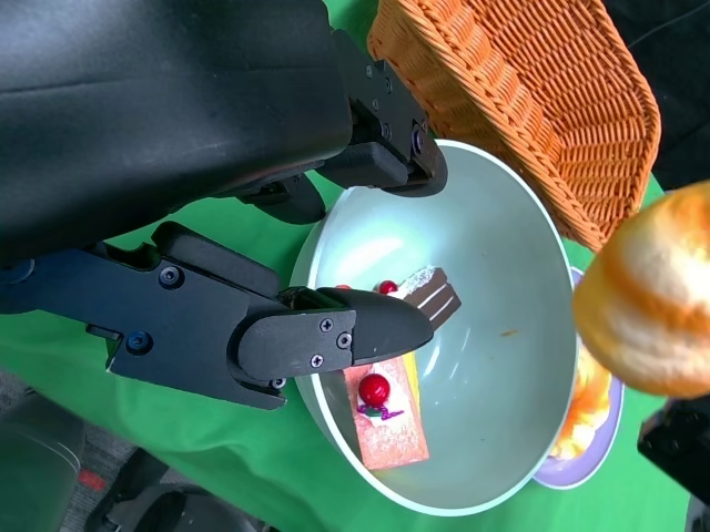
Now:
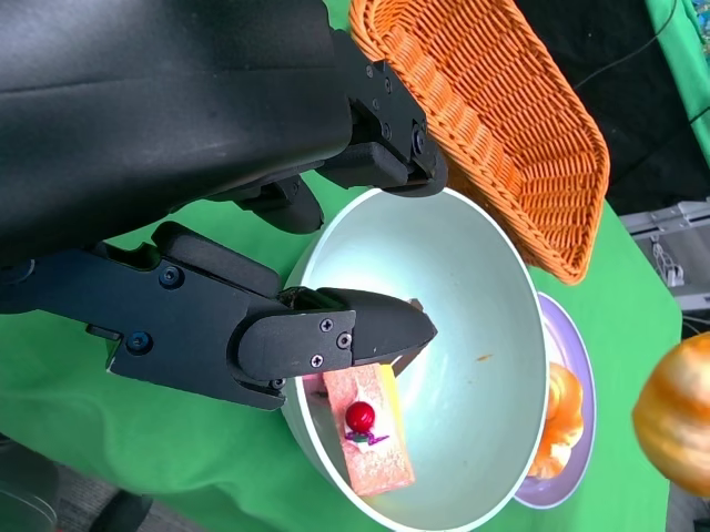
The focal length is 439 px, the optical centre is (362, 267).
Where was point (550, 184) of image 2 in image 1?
[592, 152]
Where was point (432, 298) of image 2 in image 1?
[456, 268]
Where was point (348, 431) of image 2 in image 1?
[361, 404]
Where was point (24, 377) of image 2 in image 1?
[38, 331]
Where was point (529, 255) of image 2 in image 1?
[565, 227]
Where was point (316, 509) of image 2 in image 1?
[328, 476]
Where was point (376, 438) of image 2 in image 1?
[390, 413]
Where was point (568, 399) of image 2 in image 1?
[596, 380]
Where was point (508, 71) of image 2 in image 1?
[555, 24]
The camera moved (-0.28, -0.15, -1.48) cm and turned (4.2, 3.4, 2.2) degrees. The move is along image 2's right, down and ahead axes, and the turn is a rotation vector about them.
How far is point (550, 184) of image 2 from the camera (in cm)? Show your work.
Same point in image 1: (592, 152)
Lens distortion: small
With the camera's turn undone = (592, 152) rotated by (-4.2, -3.4, -2.2) degrees = (553, 181)
Disparity in x = 553 - 550 = 3 px, too small to triangulate
Estimated depth ≈ 46.3 cm
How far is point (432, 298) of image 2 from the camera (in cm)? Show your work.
Same point in image 1: (456, 268)
Lens distortion: small
With the camera's turn undone = (456, 268) rotated by (-4.2, -3.4, -2.2) degrees = (430, 297)
Disparity in x = 430 - 432 = -2 px, too small to triangulate
Estimated depth ≈ 33.8 cm
